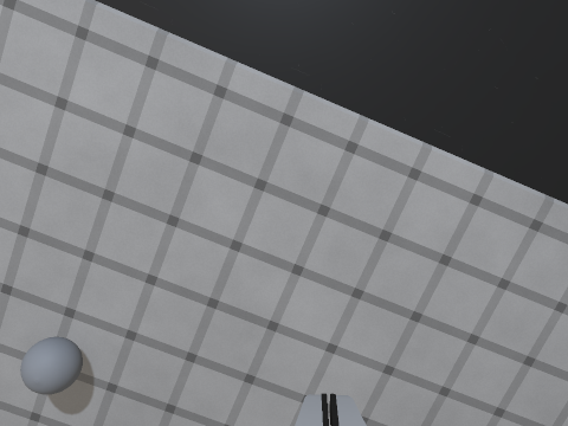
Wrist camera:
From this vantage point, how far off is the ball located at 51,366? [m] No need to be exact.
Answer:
0.20 m.
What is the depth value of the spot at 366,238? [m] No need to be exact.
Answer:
0.21 m.
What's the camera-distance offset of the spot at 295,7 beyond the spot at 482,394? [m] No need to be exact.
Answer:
0.64 m.
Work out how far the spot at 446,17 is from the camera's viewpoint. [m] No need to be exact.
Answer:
0.87 m.
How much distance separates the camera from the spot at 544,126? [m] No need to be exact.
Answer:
0.91 m.
